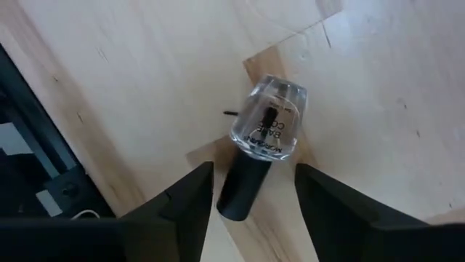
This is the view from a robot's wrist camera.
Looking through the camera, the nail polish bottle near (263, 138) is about 8.6 centimetres away.
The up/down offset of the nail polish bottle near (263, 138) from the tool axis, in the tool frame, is 2.3 centimetres up.
